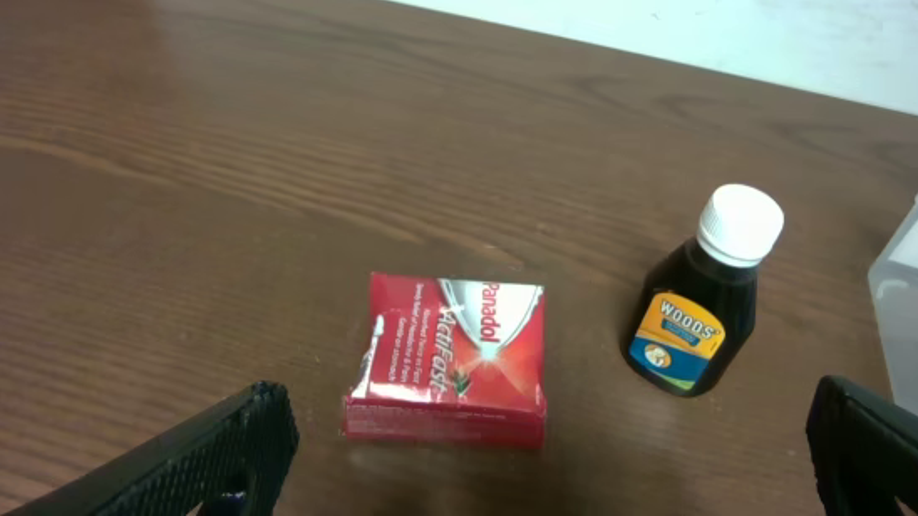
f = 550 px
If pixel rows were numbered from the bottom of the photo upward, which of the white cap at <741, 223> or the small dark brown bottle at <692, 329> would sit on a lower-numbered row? the small dark brown bottle
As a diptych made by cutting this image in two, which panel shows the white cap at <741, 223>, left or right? right
